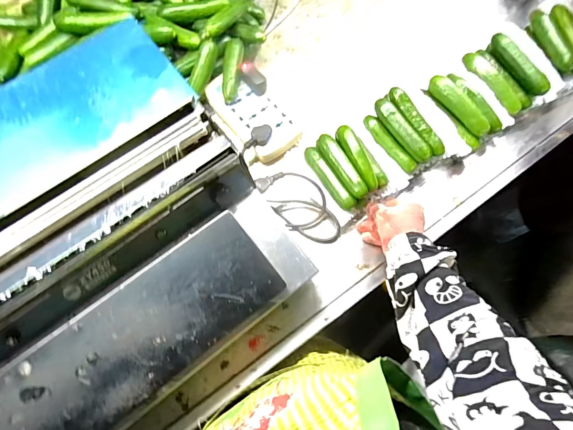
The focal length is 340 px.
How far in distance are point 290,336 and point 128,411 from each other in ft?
0.729

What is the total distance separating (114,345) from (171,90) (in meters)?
0.319

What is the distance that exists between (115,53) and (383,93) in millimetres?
431

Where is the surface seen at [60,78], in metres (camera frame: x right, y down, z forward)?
(-0.296, -0.178, 0.447)

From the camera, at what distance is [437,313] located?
1.284ft

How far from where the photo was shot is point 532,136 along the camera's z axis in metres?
0.625

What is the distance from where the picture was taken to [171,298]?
0.414 m

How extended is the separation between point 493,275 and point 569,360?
362mm

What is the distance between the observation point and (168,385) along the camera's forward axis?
39.6cm

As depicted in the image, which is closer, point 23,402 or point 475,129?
point 23,402

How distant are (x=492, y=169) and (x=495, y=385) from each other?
0.411 meters

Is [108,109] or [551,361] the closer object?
[108,109]

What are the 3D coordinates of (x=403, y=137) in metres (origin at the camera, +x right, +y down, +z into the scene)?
(0.190, -0.125, 0.553)

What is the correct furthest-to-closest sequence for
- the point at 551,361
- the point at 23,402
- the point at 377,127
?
the point at 551,361 > the point at 377,127 > the point at 23,402

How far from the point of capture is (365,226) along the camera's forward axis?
0.554m

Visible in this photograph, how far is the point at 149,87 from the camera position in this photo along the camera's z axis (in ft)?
1.457

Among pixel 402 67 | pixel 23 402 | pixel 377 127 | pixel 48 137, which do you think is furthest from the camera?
pixel 402 67

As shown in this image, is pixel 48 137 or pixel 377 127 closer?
pixel 48 137

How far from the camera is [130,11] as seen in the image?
0.596 metres

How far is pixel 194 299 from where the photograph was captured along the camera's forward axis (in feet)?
1.358

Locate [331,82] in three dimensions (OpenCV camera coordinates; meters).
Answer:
(0.081, -0.240, 0.620)

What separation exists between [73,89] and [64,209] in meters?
0.161

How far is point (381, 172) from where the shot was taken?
21.59 inches
